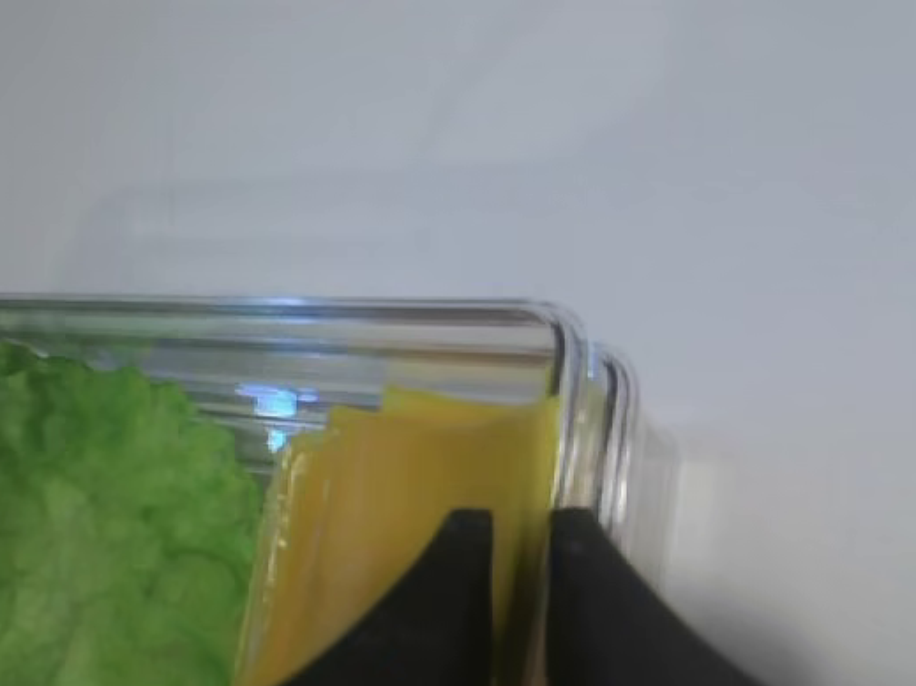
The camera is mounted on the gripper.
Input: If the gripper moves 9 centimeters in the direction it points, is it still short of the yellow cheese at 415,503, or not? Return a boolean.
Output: False
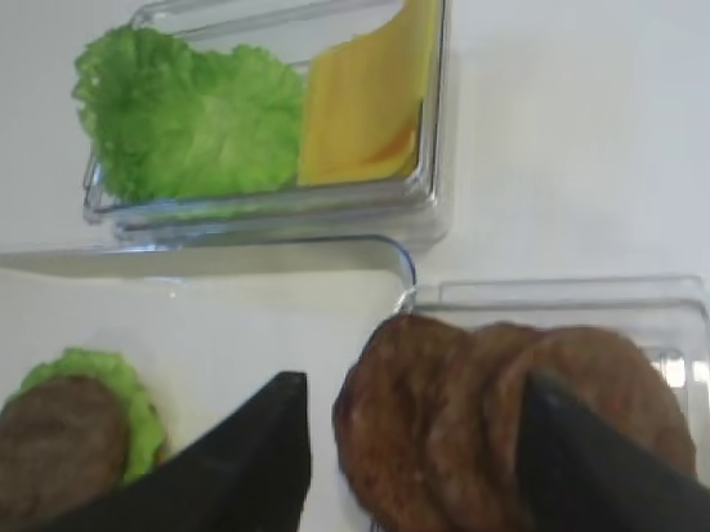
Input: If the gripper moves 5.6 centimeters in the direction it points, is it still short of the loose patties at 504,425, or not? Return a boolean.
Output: True
